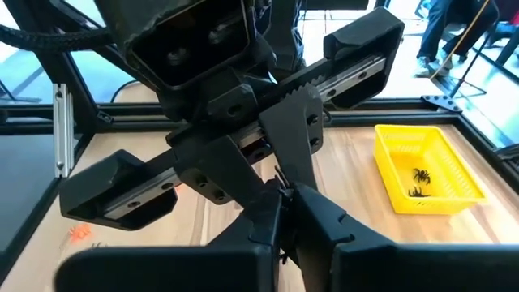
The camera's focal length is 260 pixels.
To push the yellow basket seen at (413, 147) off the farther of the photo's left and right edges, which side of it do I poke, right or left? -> Right.
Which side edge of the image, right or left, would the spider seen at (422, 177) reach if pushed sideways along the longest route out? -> Left.
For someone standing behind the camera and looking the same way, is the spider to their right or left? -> Right.
